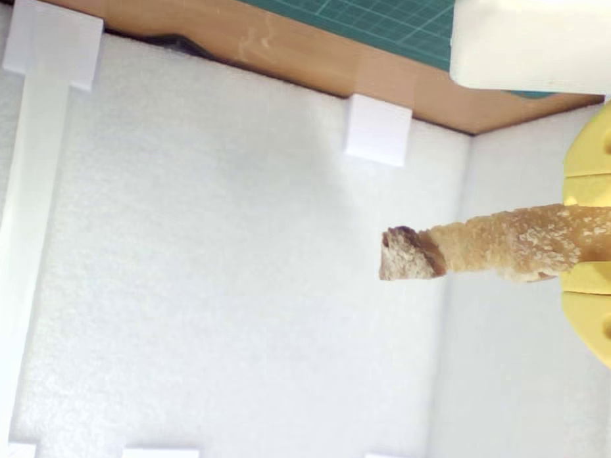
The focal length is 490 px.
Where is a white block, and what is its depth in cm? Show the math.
Location: (379, 118)
Edges: (370, 160), (384, 101)
Apparent size = sqrt((384 - 370)^2 + (160 - 101)^2) = 61 px
Real size ≈ 6.6 cm
Distance from the camera = focal length * real size / apparent size = 490 * 6.6 / 61 = 53.0 cm
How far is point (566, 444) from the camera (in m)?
0.439
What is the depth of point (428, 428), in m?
0.596
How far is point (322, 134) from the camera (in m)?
0.535
